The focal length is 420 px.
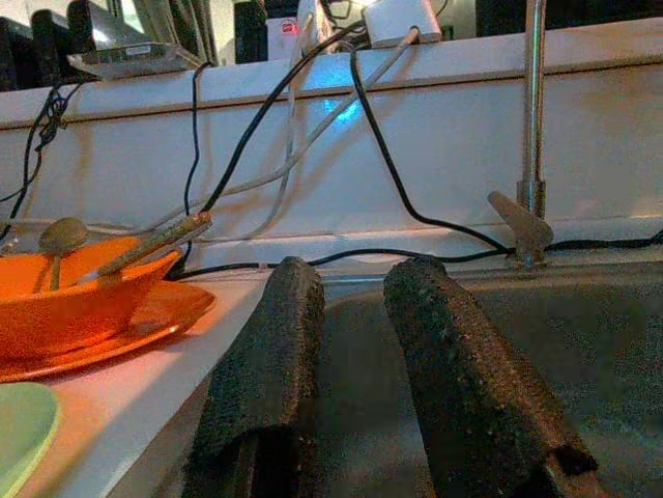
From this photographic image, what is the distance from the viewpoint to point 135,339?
0.302 metres

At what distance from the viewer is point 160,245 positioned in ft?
0.867

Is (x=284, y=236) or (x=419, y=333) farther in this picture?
(x=284, y=236)

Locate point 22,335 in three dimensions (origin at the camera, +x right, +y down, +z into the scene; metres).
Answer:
(-0.202, 0.059, 0.266)

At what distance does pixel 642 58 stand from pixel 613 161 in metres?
0.104

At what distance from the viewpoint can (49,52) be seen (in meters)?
0.508

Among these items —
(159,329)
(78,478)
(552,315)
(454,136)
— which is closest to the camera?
(78,478)

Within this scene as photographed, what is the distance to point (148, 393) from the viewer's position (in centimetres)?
24.1

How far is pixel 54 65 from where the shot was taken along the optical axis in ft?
1.656

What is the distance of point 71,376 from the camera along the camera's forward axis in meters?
0.272

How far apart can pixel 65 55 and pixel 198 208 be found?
258 millimetres

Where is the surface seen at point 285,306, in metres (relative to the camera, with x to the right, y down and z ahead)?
(-0.009, 0.012, 0.079)

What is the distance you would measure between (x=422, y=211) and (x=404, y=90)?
0.451 ft

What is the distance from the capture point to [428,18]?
16.34 inches

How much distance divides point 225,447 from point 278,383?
11 millimetres

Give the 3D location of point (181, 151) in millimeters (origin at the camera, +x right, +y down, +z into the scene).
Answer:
(-181, -112, 496)

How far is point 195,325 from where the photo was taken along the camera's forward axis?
1.137ft

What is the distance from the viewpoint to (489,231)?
1.539 ft

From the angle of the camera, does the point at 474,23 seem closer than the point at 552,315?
No

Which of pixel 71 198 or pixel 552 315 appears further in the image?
pixel 71 198

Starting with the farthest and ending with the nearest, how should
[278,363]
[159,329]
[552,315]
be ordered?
[552,315], [159,329], [278,363]

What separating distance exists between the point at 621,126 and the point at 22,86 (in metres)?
0.766

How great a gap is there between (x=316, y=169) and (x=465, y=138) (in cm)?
17.3
